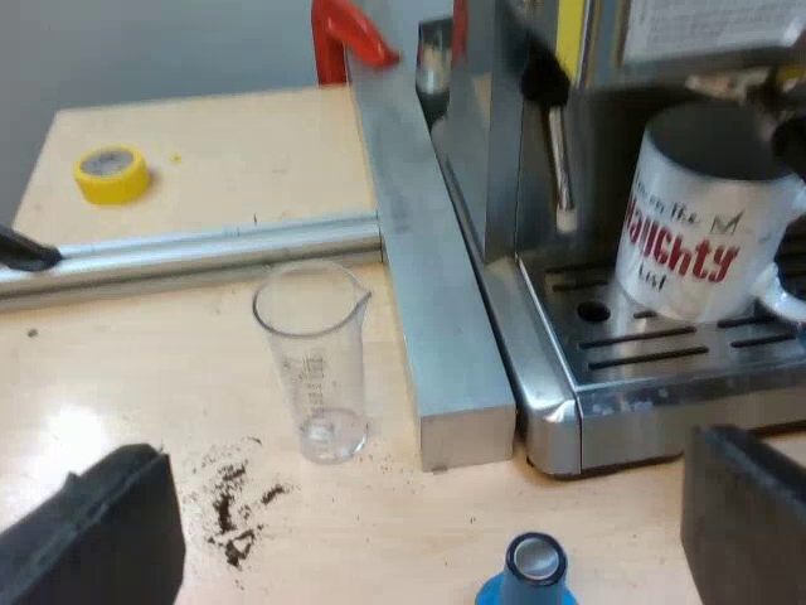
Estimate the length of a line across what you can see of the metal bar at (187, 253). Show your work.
True span ≈ 3.5 cm
Edge pixels: (185, 235), (191, 283)
Span in the image = √((191 - 185)² + (283 - 235)²) = 48 px
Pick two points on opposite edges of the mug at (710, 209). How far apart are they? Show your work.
True span ≈ 11.5 cm
Edge pixels: (710, 103), (710, 320)
Span in the image = 320 - 103 = 217 px
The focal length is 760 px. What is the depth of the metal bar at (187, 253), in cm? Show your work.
Distance = focal length · true span / span in the image = 760 · 3.5 / 48 = 55.4 cm
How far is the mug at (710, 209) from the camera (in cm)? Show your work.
Distance = focal length · true span / span in the image = 760 · 11.5 / 217 = 40.3 cm
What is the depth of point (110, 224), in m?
0.601
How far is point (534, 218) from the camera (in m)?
0.457
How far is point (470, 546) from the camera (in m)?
0.401
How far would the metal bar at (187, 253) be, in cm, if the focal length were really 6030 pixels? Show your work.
Distance = focal length · true span / span in the image = 6030 · 3.5 / 48 = 439.7 cm
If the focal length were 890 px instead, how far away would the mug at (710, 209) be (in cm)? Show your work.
Distance = focal length · true span / span in the image = 890 · 11.5 / 217 = 47.2 cm
